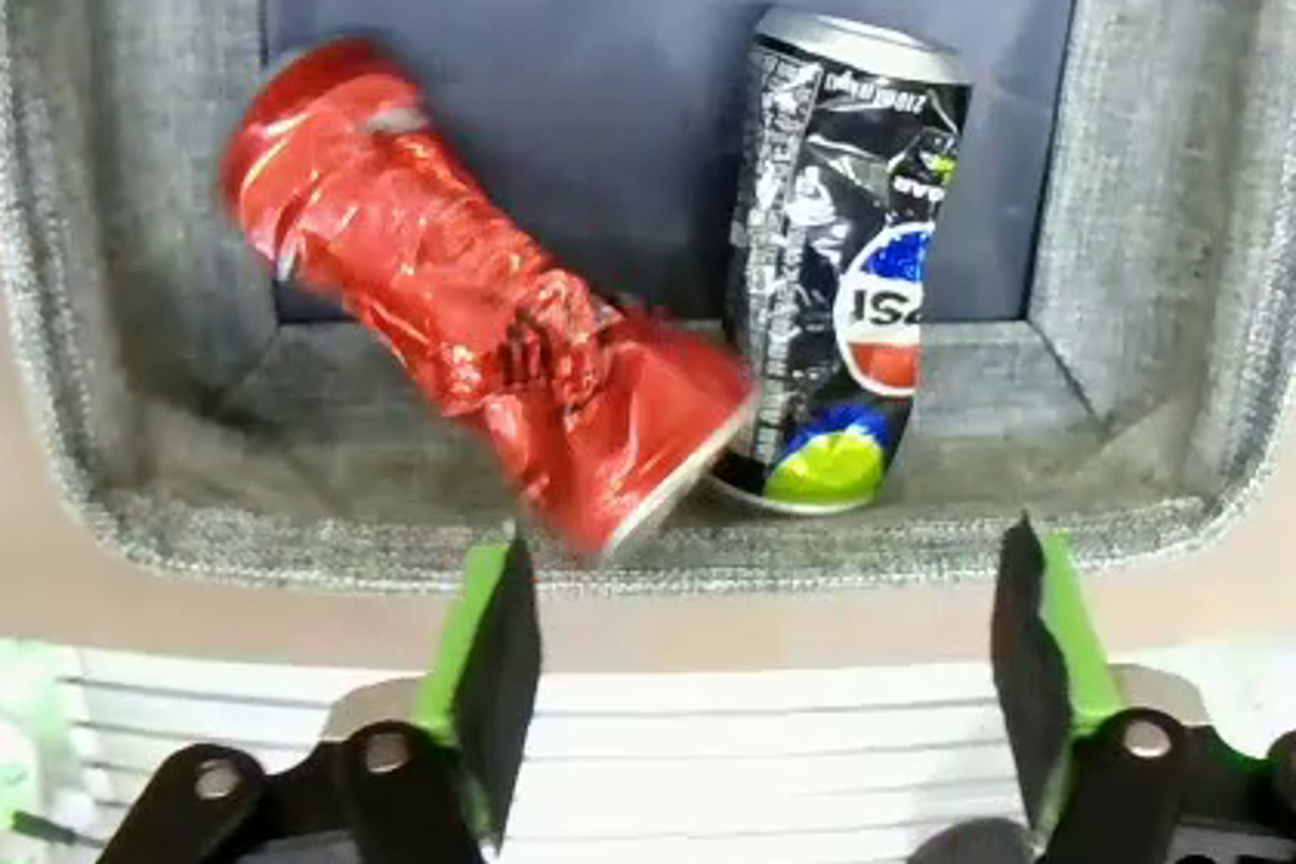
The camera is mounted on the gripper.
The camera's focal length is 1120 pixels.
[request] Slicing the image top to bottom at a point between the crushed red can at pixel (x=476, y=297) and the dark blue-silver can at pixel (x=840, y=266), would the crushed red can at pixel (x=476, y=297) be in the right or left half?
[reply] Left
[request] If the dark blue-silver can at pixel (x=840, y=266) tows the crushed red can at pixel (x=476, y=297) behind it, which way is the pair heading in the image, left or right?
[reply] Right
